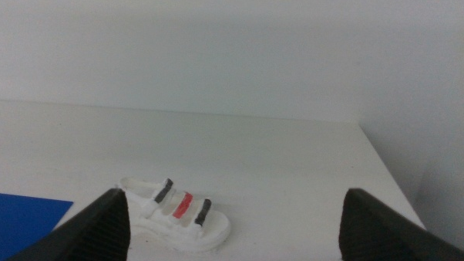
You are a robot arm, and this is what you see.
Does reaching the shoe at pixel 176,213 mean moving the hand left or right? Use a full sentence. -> To reach the shoe at pixel 176,213, the hand has to go left.
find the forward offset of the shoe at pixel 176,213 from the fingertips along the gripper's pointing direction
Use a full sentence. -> Depth-wise, along the approach, the shoe at pixel 176,213 lies in front of the fingers by 19 cm.
